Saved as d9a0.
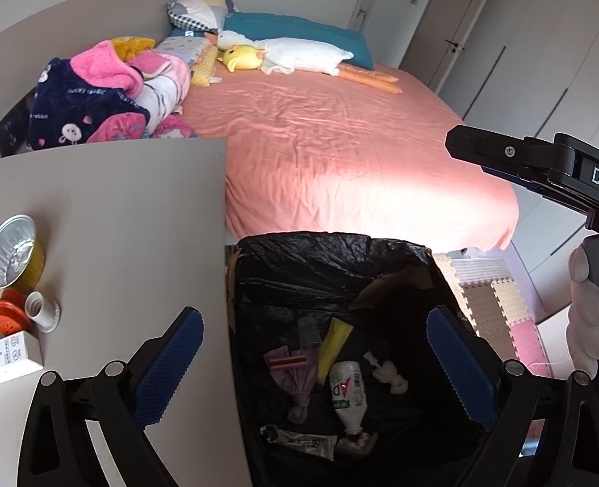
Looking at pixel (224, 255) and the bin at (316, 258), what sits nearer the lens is pixel (224, 255).
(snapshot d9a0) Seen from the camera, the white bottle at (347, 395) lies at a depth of 42.8 centimetres.
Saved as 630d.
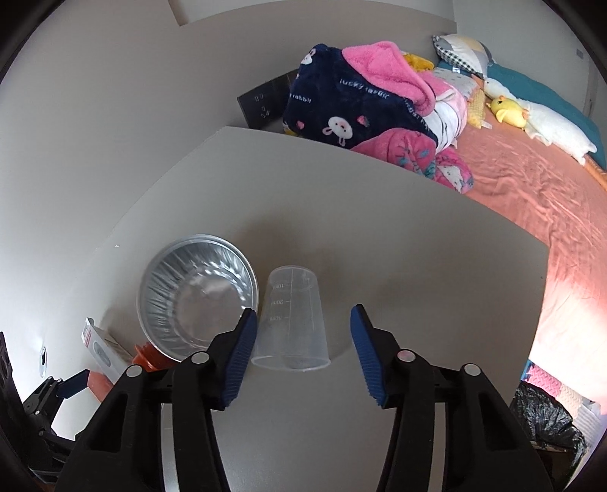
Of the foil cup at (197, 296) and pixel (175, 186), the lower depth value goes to the foil cup at (197, 296).
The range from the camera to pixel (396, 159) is 26.2 centimetres.
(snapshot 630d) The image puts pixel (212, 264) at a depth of 16.4 centimetres.
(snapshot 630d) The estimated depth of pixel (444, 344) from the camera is 11.9 centimetres.
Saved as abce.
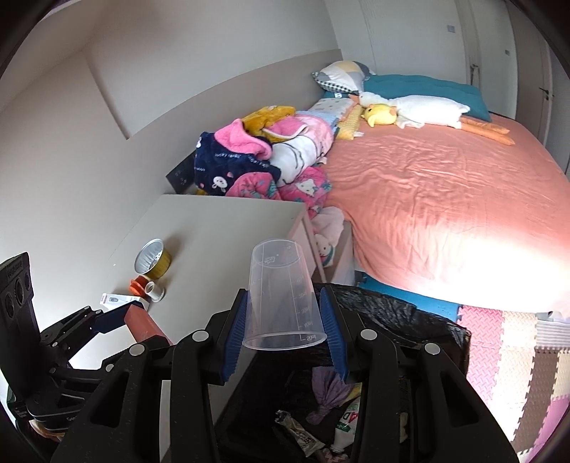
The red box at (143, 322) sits 14.4 centimetres from the camera.
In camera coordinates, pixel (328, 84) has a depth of 133.1 centimetres.
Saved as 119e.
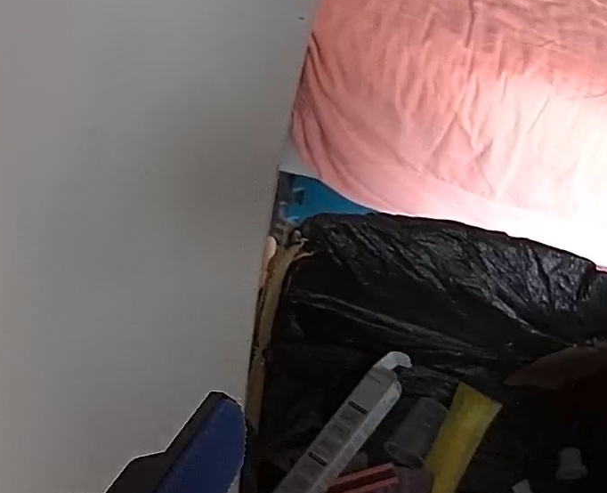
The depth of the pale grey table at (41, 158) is 21.8 centimetres.
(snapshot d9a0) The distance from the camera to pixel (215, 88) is 98.5 centimetres.
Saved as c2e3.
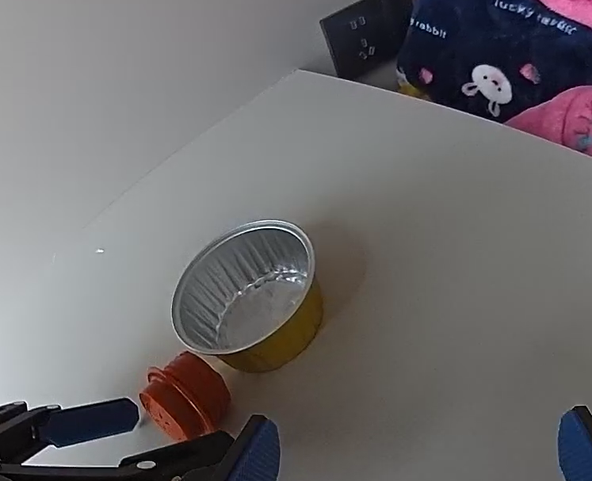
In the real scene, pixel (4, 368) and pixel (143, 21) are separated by 31.7 centimetres, point to point.
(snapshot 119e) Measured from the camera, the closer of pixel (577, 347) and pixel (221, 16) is pixel (221, 16).
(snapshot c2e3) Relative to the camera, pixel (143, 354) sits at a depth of 29.0 centimetres.
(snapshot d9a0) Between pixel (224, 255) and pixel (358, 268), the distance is 25.5 centimetres.
